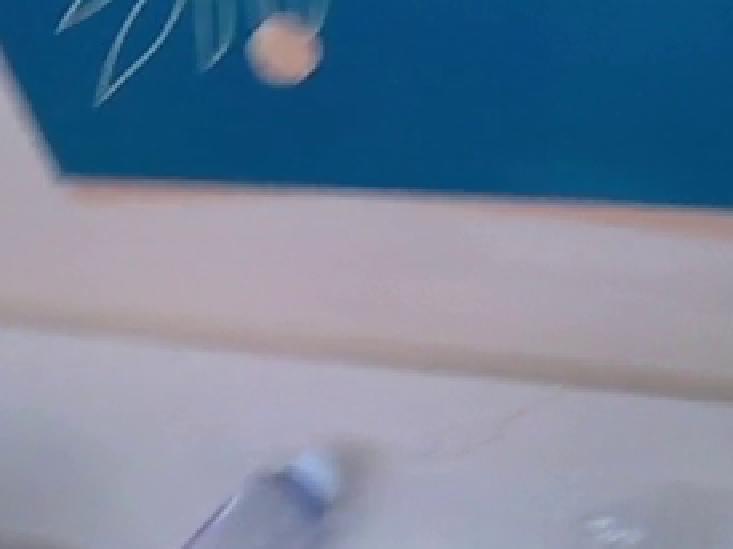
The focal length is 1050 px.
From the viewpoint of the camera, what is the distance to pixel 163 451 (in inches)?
25.43

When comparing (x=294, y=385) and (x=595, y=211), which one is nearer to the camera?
(x=595, y=211)

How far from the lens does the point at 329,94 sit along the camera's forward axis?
55.2cm

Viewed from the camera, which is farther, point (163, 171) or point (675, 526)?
point (163, 171)

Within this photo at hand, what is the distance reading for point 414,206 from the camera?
1.905 ft

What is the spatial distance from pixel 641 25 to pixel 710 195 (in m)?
0.09

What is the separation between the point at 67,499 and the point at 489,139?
33.4 cm

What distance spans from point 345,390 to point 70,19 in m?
0.27

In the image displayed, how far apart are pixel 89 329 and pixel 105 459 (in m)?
0.14

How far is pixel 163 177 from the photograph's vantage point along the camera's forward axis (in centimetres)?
63.6

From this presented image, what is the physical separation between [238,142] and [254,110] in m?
0.03

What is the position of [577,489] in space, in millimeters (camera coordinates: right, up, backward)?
(114, -116, -560)

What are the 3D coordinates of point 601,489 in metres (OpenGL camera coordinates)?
(0.126, -0.115, -0.557)

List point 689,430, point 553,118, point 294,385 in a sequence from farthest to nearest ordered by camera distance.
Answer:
point 294,385 > point 689,430 > point 553,118

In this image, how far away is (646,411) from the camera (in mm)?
591

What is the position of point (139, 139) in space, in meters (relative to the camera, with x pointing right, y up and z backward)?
(-0.133, 0.077, -0.622)

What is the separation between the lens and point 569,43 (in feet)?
1.59

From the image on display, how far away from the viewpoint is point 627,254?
1.810 ft

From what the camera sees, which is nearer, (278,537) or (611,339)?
(278,537)

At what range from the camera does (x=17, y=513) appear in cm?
63.4

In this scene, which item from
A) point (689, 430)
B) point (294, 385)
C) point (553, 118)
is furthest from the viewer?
point (294, 385)

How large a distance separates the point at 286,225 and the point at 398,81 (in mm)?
130

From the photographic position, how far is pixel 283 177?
1.975 ft
